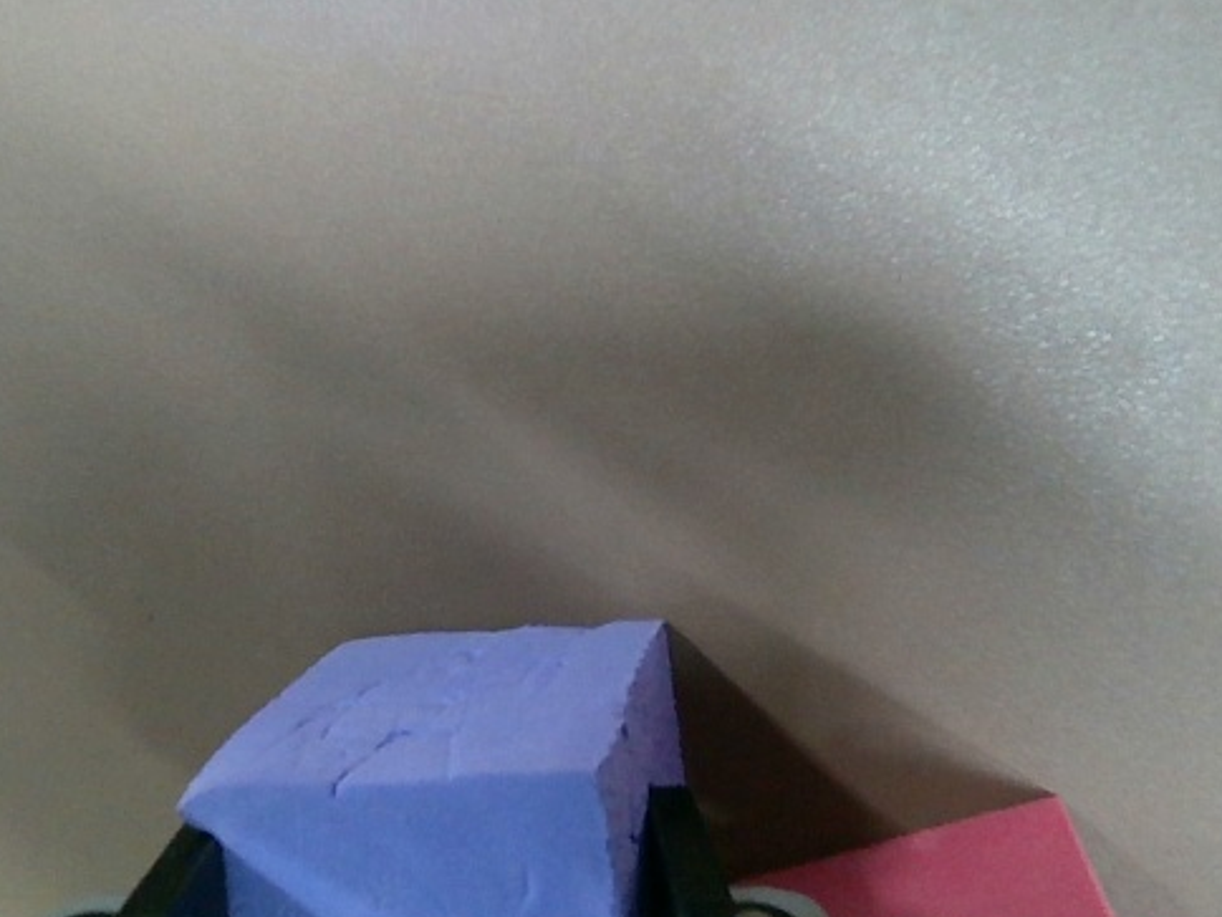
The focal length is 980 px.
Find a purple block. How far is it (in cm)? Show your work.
Position in the image: (425, 817)
Edges: (229, 869), (637, 845)
Apparent span = √((637 − 229)² + (869 − 845)²) = 409 px
Physical span ≈ 5.4 cm
Distance from the camera = focal length × physical span ÷ apparent span = 980 × 5.4 ÷ 409 = 12.9 cm
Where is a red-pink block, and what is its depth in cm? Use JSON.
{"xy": [1003, 875], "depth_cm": 14.4}
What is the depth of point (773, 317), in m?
0.15
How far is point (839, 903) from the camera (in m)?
0.16
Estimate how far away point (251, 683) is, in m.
0.20
